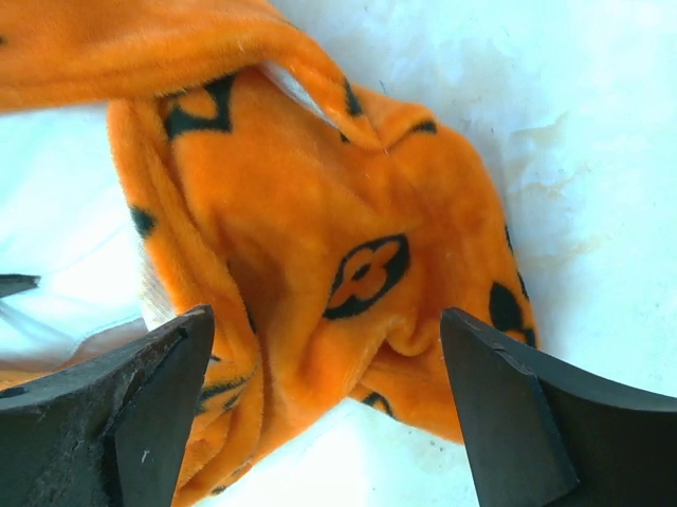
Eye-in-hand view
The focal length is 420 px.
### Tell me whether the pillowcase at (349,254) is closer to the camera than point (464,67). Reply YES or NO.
YES

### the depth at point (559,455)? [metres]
about 0.074 metres

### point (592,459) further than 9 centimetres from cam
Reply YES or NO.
NO

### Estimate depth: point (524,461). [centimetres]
about 8.8 centimetres

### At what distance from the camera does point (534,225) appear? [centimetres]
about 19.5 centimetres

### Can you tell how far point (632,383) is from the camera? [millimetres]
about 175 millimetres

